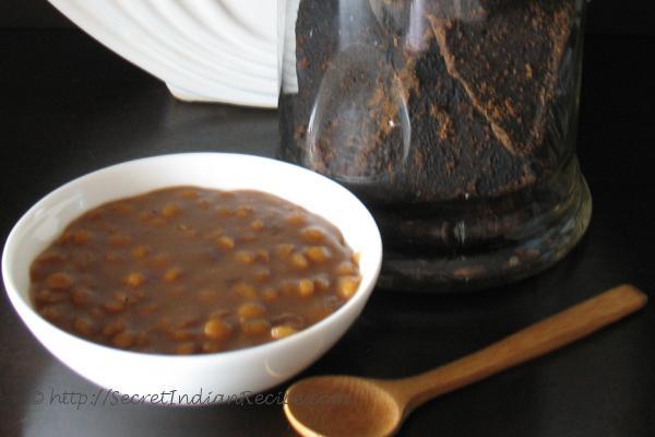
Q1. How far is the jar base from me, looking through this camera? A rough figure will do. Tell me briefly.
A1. Depth: 0.53 m.

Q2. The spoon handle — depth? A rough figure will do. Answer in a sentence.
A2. I'd estimate 0.51 m.

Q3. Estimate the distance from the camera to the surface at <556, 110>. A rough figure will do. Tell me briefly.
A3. Maybe 0.53 m.

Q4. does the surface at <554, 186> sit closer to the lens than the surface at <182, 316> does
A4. no

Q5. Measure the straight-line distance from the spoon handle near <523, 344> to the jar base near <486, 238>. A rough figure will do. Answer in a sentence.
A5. The distance is about 0.05 m.

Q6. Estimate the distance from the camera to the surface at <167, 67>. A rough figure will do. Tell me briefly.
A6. About 0.66 m.

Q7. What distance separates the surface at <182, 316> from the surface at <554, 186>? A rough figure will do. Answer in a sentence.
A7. My estimate is 0.15 m.

